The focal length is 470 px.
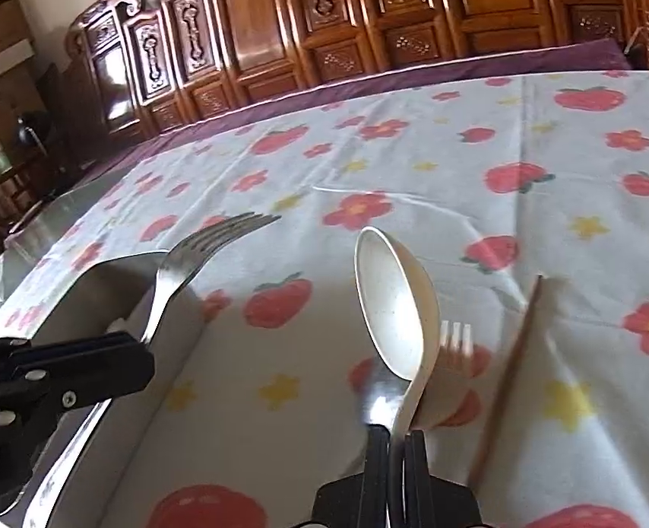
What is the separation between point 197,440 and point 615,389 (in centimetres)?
21.7

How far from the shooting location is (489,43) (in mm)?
1066

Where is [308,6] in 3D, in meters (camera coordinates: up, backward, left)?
(0.757, -1.230, 0.071)

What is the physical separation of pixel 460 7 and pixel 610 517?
1224 millimetres

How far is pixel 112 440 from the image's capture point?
23.8cm

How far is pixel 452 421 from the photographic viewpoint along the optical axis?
193 millimetres

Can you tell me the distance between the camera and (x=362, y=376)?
235 millimetres

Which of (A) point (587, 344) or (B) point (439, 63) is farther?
(B) point (439, 63)

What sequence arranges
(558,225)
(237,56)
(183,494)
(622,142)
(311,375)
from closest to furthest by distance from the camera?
(183,494)
(311,375)
(558,225)
(622,142)
(237,56)

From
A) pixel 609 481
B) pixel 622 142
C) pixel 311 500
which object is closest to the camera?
pixel 609 481

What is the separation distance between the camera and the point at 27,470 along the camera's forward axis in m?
0.096

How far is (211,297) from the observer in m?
0.353

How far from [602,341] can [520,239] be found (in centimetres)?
9.8

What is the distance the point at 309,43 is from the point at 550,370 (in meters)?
1.305

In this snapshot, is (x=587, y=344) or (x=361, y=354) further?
(x=361, y=354)

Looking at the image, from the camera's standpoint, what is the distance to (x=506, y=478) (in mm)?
162

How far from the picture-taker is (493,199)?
322 mm

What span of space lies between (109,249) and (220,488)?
1.363ft

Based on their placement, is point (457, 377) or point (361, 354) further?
point (361, 354)

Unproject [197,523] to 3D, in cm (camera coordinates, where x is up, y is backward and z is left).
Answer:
(-12.3, -19.8, 6.7)

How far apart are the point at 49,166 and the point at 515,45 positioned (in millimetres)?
1783

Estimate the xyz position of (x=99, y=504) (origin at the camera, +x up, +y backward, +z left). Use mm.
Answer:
(-129, -220, 134)

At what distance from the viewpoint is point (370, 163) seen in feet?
1.438
